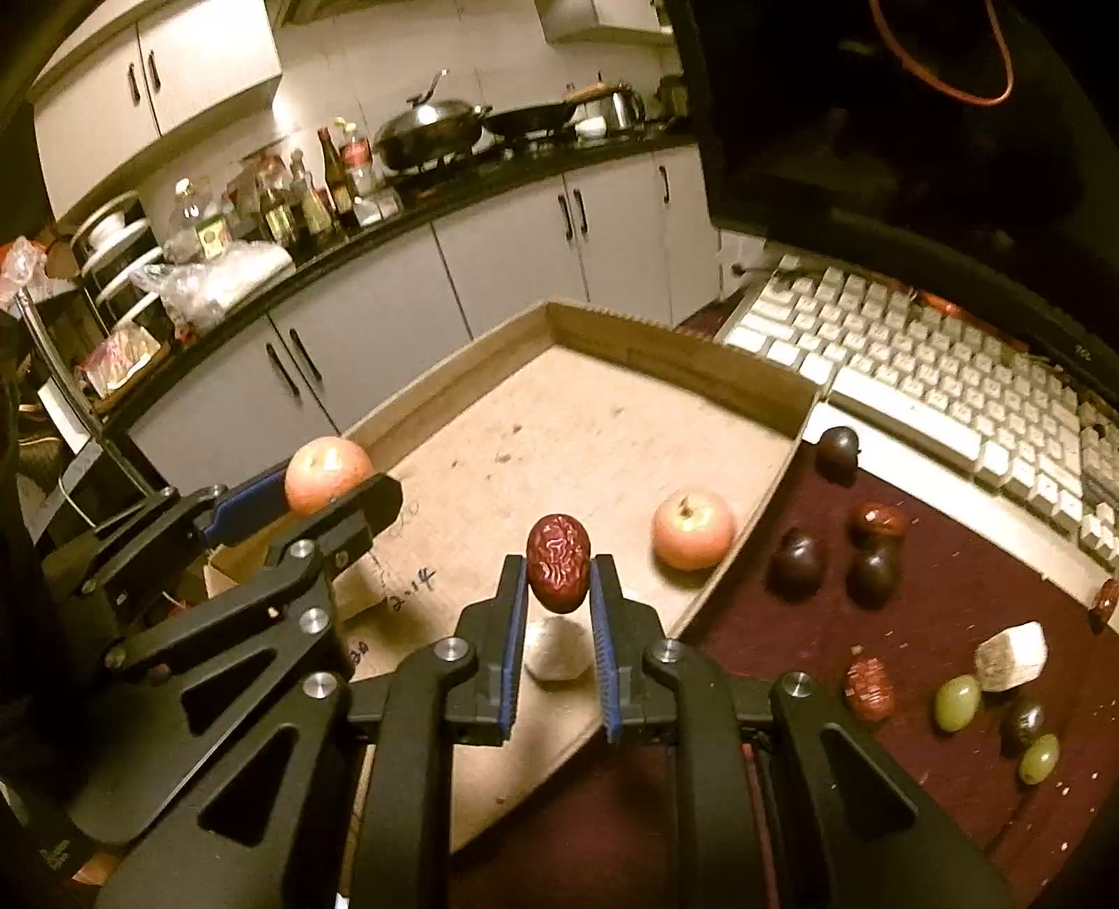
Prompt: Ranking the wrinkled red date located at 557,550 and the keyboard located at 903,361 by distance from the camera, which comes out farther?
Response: the keyboard

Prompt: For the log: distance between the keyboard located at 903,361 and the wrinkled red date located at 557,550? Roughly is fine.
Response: 0.25 metres

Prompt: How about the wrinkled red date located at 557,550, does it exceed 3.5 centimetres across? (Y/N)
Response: N

